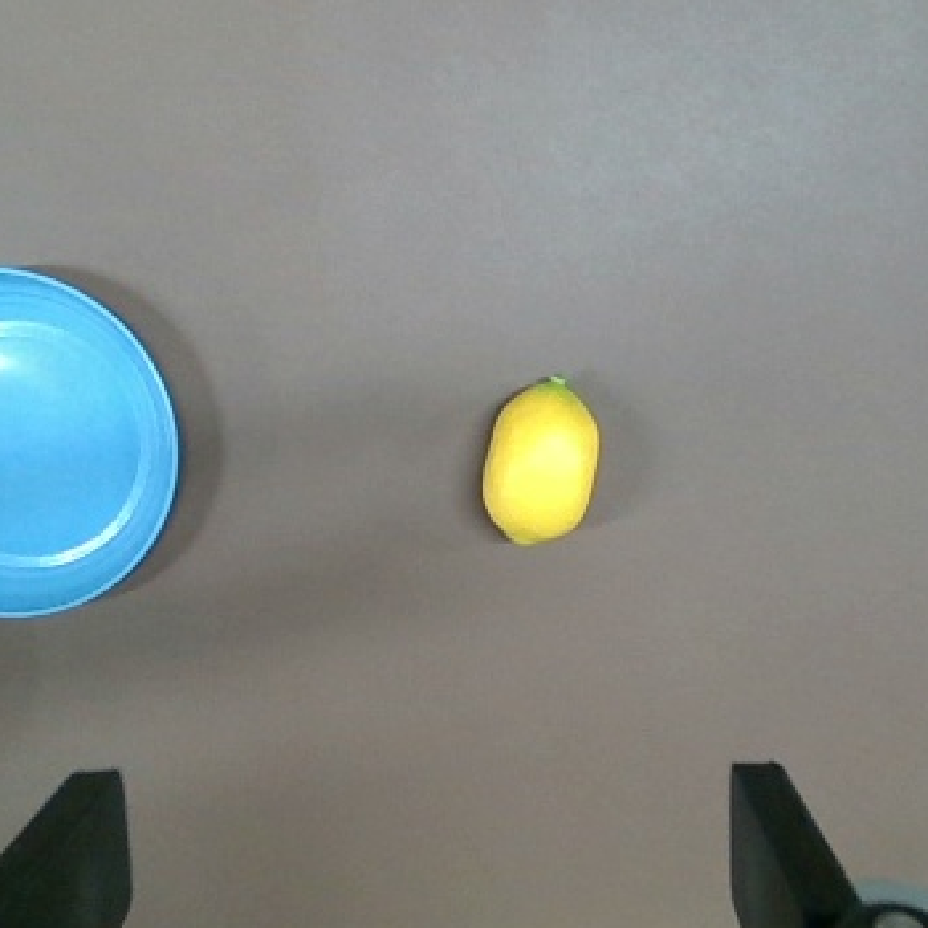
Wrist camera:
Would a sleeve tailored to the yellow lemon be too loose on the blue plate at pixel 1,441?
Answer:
No
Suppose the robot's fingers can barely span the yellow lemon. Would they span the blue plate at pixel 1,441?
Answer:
No
